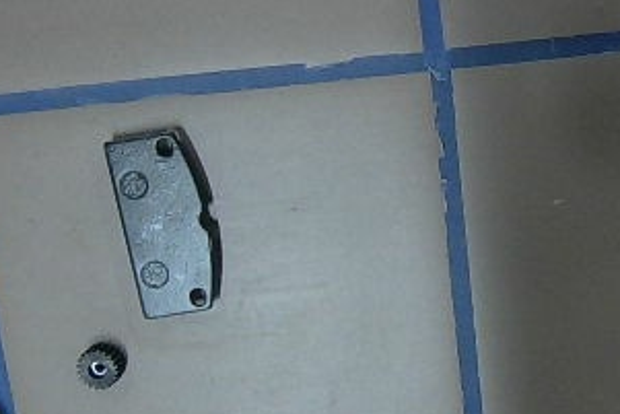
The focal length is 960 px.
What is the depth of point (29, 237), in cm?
47.5
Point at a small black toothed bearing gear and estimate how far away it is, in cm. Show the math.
Pixel: (101, 363)
Endpoints: (84, 383), (119, 348)
Size in pixels = sqrt((119 - 84)**2 + (383 - 348)**2) = 49 px
Physical size ~ 2.4 cm
Distance = focal length * physical size / size in pixels = 960 * 2.4 / 49 = 47.0 cm
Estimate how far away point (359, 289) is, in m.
0.48
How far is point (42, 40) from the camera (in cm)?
45.4
